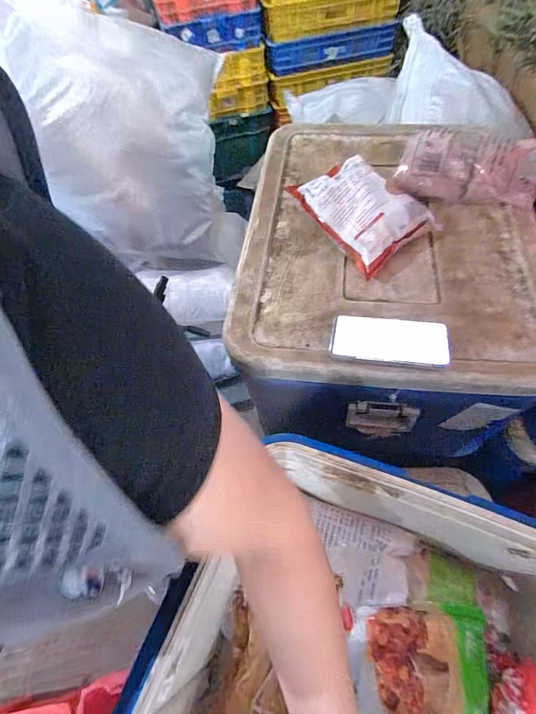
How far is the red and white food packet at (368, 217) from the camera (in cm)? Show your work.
Edge pixels: (291, 185), (373, 276)
True size ≈ 21.7 cm
Size in pixels = sqrt((373 - 291)^2 + (276 - 185)^2) = 122 px
Focal length ≈ 360 px
Depth = focal length * true size / size in pixels = 360 * 21.7 / 122 = 64.0 cm
